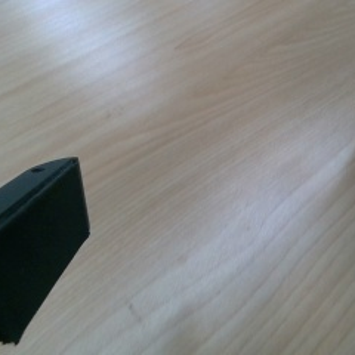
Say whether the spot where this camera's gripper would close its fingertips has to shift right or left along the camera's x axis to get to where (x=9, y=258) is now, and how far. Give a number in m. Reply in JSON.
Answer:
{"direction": "left", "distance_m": 0.052}

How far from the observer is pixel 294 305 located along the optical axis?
161 millimetres

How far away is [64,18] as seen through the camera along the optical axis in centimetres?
32.0

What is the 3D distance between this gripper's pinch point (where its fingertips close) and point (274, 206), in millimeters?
95

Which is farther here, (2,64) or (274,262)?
(2,64)

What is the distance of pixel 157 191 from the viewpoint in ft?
0.683

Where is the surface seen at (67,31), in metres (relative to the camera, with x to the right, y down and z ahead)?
(-0.098, -0.132, 0.309)

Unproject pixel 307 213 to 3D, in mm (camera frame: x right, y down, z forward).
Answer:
(78, 22, 184)

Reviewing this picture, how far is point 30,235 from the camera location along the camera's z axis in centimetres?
7.0

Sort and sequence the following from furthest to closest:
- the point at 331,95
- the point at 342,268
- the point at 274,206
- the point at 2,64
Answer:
the point at 2,64, the point at 331,95, the point at 274,206, the point at 342,268

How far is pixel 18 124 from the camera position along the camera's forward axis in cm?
25.6

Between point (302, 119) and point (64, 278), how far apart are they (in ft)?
0.603

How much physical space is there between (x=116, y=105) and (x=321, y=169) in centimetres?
15.7

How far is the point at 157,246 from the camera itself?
19.0cm

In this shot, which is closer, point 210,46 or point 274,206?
point 274,206

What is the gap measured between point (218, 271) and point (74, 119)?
0.510 feet

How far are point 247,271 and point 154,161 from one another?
95 mm

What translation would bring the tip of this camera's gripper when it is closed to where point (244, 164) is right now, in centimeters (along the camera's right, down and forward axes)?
(2.4, -0.4, 10.3)

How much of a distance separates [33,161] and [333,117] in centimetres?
21.2

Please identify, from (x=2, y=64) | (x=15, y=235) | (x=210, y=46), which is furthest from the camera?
(x=2, y=64)

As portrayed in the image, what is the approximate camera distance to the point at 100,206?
0.687 ft

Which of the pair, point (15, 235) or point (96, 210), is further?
point (96, 210)

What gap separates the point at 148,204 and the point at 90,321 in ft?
0.232

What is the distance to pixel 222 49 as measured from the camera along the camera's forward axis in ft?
0.885

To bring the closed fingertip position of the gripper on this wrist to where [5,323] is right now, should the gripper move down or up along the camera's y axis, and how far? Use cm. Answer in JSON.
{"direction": "down", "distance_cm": 3.1}

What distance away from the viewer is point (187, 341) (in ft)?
0.534

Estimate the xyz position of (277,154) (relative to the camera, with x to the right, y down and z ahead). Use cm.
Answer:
(6.7, -1.5, 20.8)
